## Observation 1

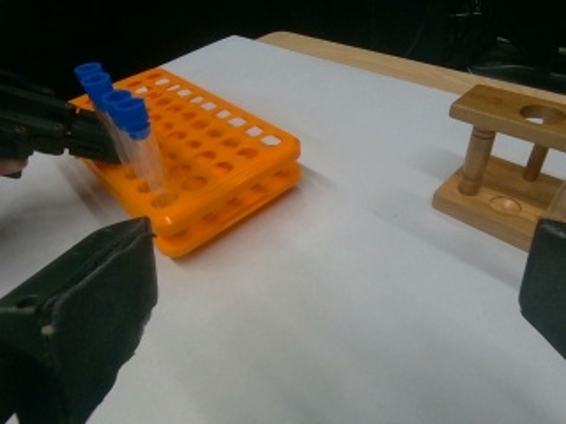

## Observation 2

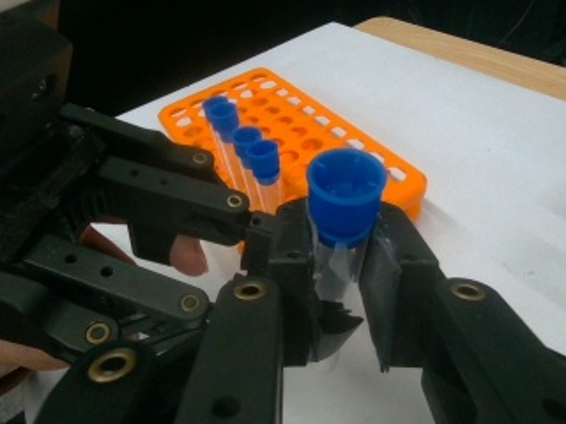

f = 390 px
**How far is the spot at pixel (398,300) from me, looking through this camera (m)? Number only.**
0.074

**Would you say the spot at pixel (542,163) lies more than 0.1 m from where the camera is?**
yes

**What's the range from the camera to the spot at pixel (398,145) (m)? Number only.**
0.355

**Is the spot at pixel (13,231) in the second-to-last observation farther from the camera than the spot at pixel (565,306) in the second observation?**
yes

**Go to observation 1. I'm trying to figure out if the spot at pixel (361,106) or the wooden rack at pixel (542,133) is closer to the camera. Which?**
wooden rack at pixel (542,133)

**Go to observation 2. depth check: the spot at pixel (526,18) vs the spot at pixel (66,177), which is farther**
spot at pixel (526,18)

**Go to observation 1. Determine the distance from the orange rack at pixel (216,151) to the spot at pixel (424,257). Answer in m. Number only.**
0.166

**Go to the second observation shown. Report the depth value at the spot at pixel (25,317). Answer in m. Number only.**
0.096

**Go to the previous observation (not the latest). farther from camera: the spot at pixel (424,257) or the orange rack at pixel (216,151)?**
orange rack at pixel (216,151)

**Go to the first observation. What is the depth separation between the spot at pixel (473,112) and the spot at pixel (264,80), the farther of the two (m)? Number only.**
0.272

